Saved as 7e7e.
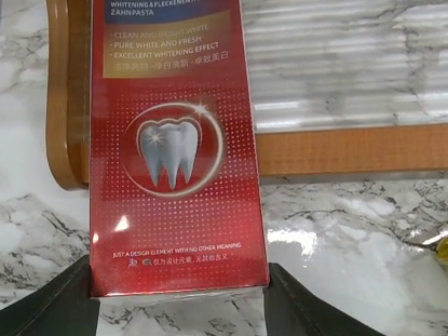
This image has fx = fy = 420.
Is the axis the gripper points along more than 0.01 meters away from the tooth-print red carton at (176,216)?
Yes.

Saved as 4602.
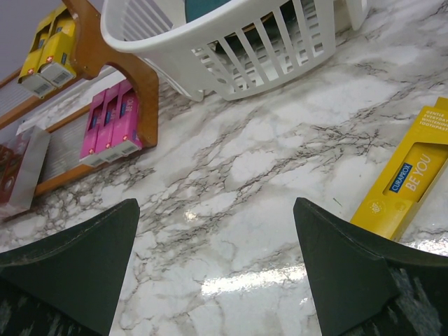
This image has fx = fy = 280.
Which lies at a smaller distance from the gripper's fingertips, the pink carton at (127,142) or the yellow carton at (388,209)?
The yellow carton.

